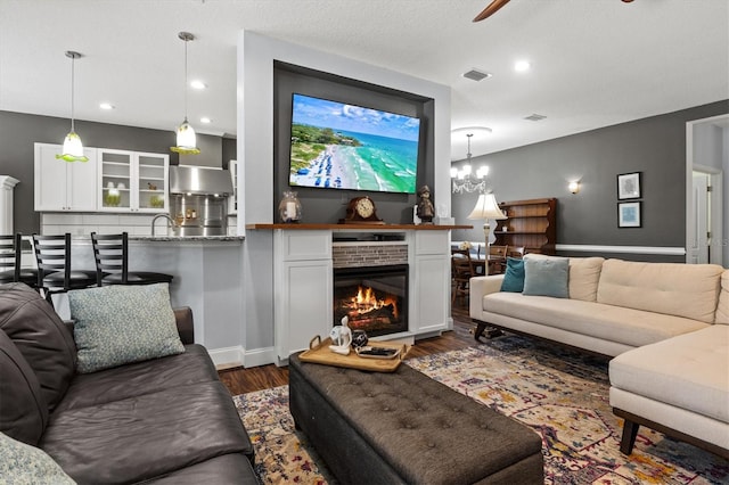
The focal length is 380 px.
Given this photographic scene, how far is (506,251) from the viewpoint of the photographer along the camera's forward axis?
22.0 feet

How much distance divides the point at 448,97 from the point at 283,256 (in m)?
2.78

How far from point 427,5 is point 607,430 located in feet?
10.0

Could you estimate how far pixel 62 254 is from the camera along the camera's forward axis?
3029mm

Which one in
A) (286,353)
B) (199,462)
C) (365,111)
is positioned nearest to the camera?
(199,462)

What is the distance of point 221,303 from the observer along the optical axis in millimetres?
3285

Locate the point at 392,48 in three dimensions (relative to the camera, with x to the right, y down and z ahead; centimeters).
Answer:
(26, -179, 356)

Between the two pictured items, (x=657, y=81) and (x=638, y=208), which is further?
(x=638, y=208)

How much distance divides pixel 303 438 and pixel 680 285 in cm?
292

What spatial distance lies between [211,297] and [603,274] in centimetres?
342

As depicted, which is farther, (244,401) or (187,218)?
(187,218)

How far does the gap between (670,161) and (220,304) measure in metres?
6.16

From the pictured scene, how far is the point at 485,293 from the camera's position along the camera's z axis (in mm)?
3936

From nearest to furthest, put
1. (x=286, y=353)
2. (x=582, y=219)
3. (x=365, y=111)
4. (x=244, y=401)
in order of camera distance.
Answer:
(x=244, y=401) < (x=286, y=353) < (x=365, y=111) < (x=582, y=219)

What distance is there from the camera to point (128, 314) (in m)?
1.99

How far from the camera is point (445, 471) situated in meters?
1.13

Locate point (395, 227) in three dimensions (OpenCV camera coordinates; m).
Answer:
(0.30, -0.15, 3.71)

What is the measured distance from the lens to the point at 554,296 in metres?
3.59

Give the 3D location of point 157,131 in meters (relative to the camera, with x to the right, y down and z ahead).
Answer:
(-3.35, -1.80, 6.24)

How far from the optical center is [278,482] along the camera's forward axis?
5.66 ft

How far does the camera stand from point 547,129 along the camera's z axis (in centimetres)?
635

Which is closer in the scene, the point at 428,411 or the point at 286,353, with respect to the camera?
the point at 428,411

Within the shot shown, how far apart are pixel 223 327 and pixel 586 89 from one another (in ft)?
15.7
